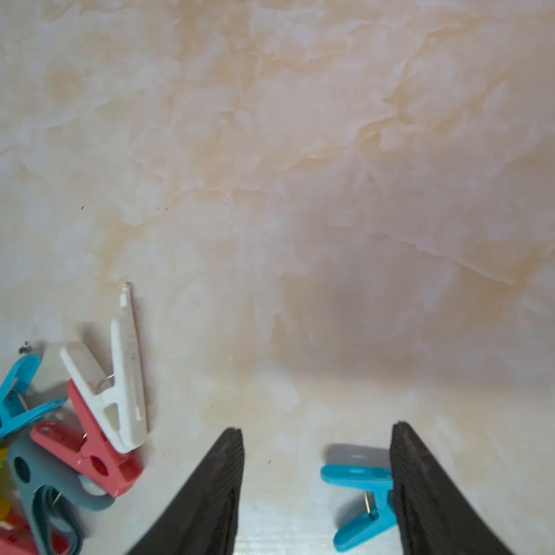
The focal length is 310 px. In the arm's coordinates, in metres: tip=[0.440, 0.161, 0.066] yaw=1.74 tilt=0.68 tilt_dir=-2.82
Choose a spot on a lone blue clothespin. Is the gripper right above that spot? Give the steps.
Lone blue clothespin: at (381, 505)
Spot straight below the gripper: (336, 409)
Error right in the image ≈ 0.020 m
Error up in the image ≈ -0.035 m
Image right, in the arm's axes = (cos(yaw), sin(yaw)) = (cos(1.74), sin(1.74)) = (-0.168, 0.986)
Image up, in the arm's axes = (-sin(yaw), cos(yaw)) = (-0.986, -0.168)
Move = error right * image right + error up * image up = 0.020 * (-0.168, 0.986) + (-0.035) * (-0.986, -0.168) = (0.031, 0.026) m
Target = tip + move = (0.440, 0.161) + (0.031, 0.026) = (0.471, 0.187) m
Length of the move = sqrt(0.031^2 + 0.026^2) = 0.040 m
Lined up (within 0.02 m)? 0.040 >= 0.02, so no
